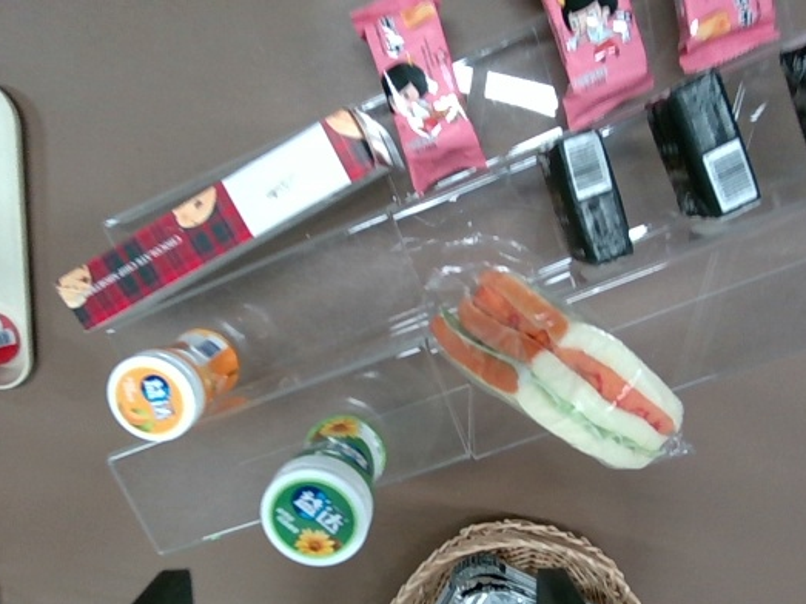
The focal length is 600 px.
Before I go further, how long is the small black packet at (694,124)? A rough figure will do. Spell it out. three inches
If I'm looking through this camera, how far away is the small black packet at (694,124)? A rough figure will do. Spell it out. twelve inches
